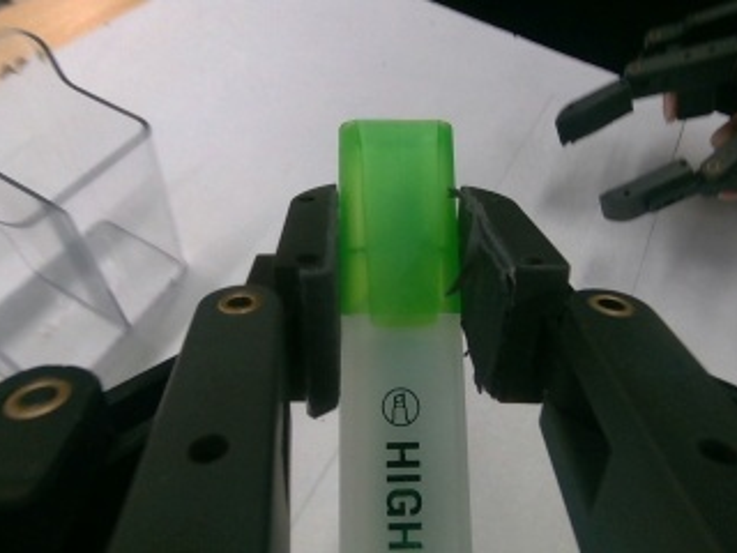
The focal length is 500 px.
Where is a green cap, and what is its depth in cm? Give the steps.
Position in the image: (399, 231)
Edge pixels: (398, 120), (398, 326)
Span in the image = 326 - 120 = 206 px
Physical span: about 3.8 cm
Depth = focal length * physical span / span in the image = 500 * 3.8 / 206 = 9.2 cm
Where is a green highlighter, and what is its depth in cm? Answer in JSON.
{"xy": [401, 397], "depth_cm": 9.1}
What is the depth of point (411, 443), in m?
0.091
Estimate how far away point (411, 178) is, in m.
0.092
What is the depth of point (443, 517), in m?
0.089
